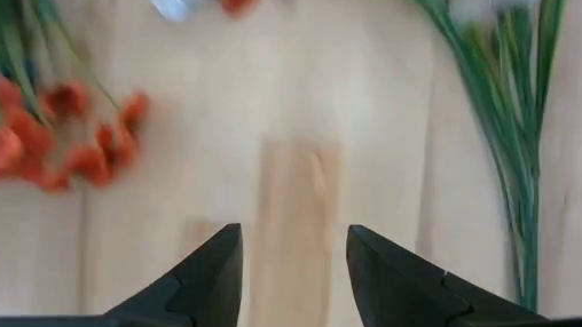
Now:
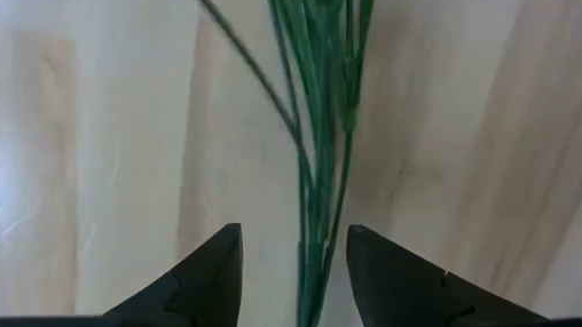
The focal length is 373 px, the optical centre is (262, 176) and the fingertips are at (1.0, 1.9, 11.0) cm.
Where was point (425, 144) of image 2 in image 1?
[578, 182]
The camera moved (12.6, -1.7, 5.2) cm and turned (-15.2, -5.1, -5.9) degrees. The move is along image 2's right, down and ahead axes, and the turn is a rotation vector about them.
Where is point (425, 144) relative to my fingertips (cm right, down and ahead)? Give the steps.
In image 1: (578, 182)
Lens distortion: small
With the camera's turn undone = (578, 182) rotated by (15.2, 5.1, 5.9) degrees = (650, 116)
Disparity in x = 650 - 425 = 225 px
Pixels from centre = 650 - 262 = 388 px
Depth = (focal length * move right - pixels from centre * move ahead) / disparity = (373 * 12.6 - 388 * 5.2) / 225 = (4699.8 - 2017.6) / 225 = 2682.2 / 225 = 11.9 cm
Right of the camera = (x - centre x) * depth / focal length = (425 - 262) * 11.9 / 373 = 5.2 cm
Down from the camera = (y - centre y) * depth / focal length = (144 - 176) * 11.9 / 373 = -1.0 cm
From the fingertips = (right, down, depth) - fingertips = (5.2, -1.0, 11.9) - (1.0, 1.9, 11.0) = (4.2, -2.9, 0.9) cm
Between the fingers? no
